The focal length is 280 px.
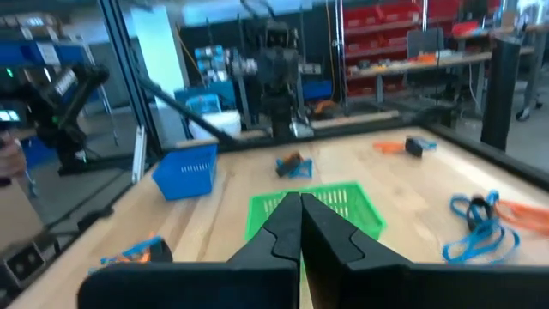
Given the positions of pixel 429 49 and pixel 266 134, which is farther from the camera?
pixel 429 49

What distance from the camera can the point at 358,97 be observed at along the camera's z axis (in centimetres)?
378.8

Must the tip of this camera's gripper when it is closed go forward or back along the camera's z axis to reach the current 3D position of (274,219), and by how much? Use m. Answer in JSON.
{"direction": "back", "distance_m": 0.030}

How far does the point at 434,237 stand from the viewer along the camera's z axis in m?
0.342

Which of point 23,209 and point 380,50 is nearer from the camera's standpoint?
point 23,209

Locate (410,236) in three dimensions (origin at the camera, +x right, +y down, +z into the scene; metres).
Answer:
(0.169, 0.102, 0.349)

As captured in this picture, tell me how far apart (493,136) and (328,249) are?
2156 millimetres

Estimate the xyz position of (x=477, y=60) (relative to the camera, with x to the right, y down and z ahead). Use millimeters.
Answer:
(2158, -1026, 2954)

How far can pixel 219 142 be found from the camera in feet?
2.554

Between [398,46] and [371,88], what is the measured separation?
2.105 ft

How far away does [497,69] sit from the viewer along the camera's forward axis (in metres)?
1.615

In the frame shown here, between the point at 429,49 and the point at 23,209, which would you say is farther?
the point at 429,49

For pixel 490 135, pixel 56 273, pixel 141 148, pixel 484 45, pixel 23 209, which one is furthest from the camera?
pixel 484 45

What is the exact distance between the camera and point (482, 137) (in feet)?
5.931

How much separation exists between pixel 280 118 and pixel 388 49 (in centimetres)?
353.4

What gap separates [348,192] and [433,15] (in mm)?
4003

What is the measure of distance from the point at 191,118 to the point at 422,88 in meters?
3.457

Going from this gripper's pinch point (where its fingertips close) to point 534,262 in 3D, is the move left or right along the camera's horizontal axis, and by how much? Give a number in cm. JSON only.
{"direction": "right", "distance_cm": 25.6}

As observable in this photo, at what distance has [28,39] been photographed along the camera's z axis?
307.6 centimetres

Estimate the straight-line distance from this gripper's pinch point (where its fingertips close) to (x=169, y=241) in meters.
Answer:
0.362

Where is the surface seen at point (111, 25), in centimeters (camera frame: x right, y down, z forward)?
(-39.5, -31.3, 65.9)

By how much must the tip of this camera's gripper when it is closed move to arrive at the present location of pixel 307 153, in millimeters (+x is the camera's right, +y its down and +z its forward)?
(64, -25, 567)

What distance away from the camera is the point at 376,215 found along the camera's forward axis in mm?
307

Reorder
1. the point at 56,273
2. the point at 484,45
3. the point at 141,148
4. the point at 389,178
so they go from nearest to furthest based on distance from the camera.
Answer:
the point at 56,273
the point at 389,178
the point at 141,148
the point at 484,45

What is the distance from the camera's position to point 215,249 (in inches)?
14.95

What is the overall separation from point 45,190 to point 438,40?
4.515 meters

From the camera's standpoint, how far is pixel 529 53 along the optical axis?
9.443ft
